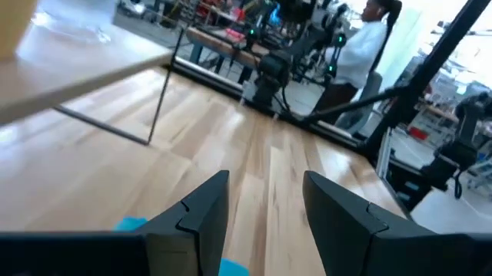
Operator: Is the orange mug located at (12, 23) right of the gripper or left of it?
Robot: Left.
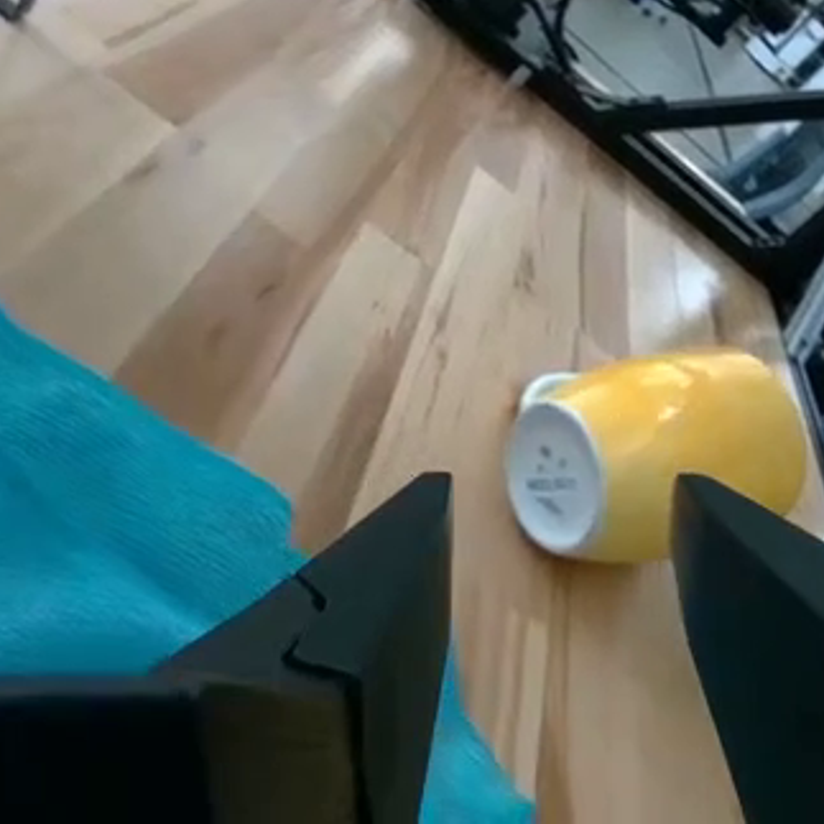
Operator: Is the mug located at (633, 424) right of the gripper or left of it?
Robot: Right.
